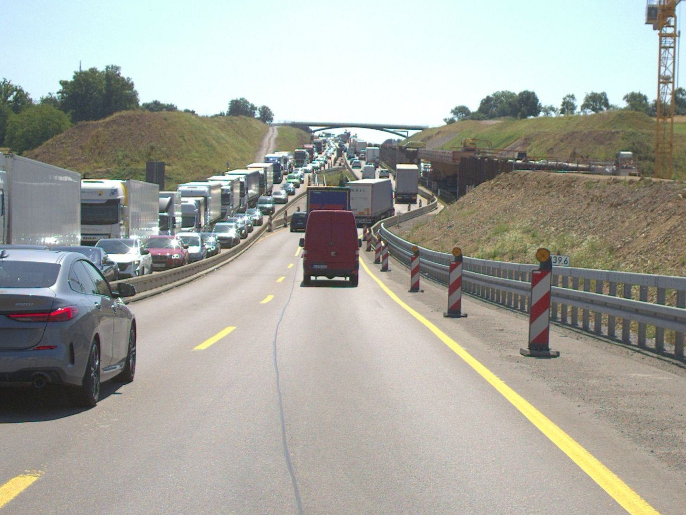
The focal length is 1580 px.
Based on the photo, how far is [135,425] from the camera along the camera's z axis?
1331cm

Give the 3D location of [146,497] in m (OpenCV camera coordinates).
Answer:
(-1.19, 1.44, 9.58)

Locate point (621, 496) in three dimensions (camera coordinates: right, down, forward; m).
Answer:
(1.72, 1.46, 9.76)

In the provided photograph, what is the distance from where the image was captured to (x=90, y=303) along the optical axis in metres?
14.1

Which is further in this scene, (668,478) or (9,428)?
(9,428)

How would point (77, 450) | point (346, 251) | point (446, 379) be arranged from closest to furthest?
1. point (77, 450)
2. point (446, 379)
3. point (346, 251)

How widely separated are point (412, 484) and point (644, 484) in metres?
1.57

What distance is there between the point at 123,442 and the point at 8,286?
1844 mm

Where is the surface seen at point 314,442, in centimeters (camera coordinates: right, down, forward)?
(-22, 144, 1237)

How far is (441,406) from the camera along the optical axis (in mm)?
15217

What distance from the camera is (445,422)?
13.7 metres

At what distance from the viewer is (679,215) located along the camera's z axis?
62559mm

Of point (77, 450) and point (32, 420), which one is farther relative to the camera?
point (32, 420)

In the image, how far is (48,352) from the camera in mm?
12719

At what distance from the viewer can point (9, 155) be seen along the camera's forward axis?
145ft

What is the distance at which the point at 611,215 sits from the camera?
2993 inches

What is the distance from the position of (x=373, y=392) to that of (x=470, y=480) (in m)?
6.18

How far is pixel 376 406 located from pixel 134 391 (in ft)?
8.61

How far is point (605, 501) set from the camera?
9528mm

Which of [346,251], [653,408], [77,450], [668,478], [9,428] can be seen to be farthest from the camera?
[346,251]

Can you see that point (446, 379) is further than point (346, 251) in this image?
No

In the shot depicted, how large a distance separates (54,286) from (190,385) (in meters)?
3.97

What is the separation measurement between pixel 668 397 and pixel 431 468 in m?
6.40
